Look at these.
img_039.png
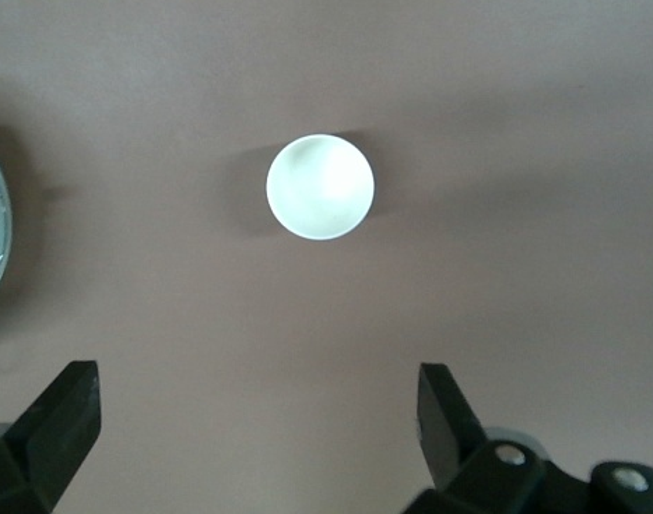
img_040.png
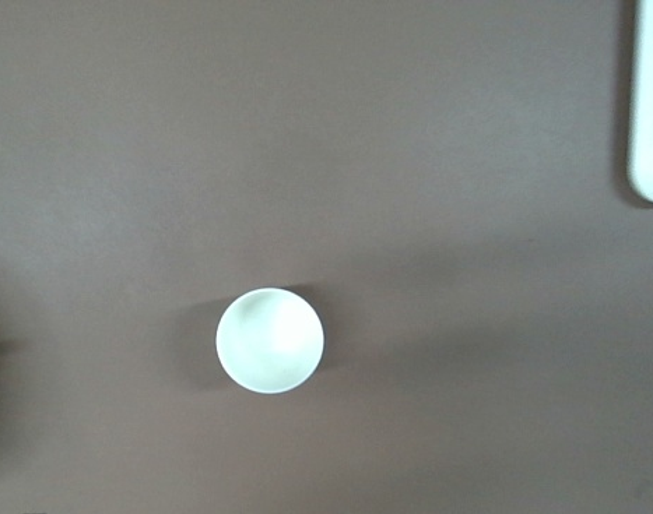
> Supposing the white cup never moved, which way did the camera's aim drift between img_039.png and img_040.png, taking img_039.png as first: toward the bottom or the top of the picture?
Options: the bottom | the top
the top
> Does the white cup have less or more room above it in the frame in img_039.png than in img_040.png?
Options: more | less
less
